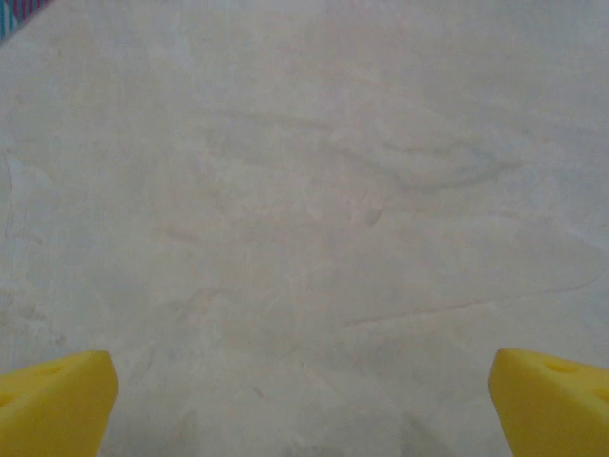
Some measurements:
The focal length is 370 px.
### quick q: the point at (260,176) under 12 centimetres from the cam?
No

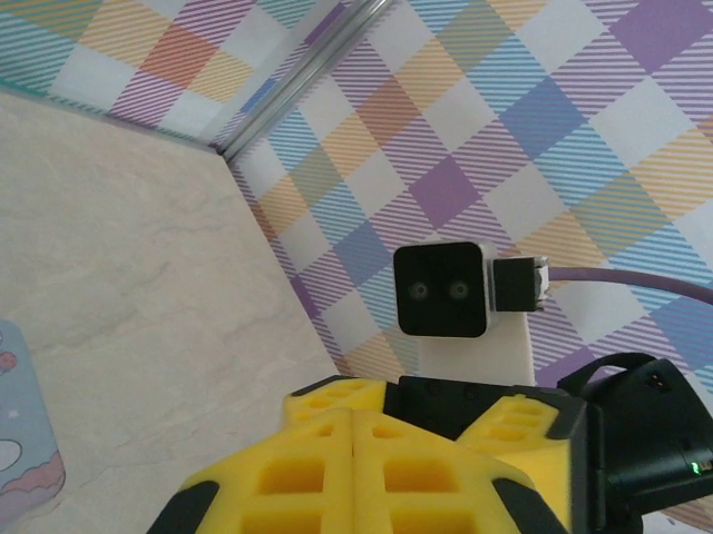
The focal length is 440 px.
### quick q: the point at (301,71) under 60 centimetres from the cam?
No

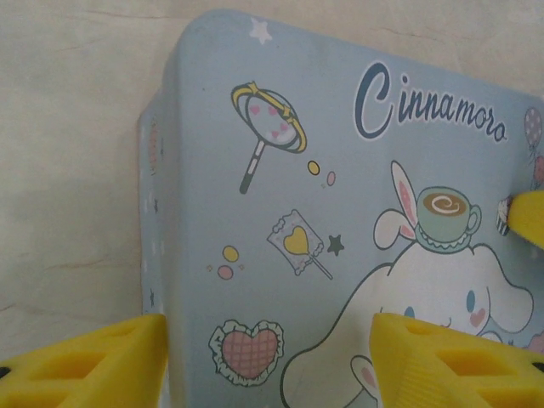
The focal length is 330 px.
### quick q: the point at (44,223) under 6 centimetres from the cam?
No

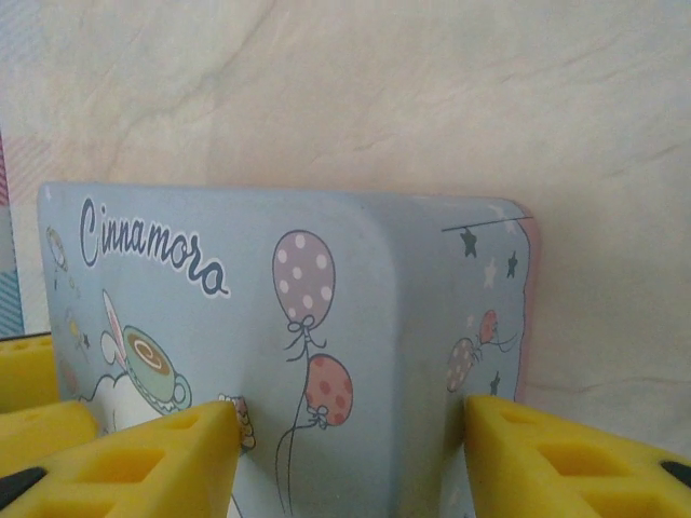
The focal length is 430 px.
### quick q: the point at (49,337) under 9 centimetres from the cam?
No

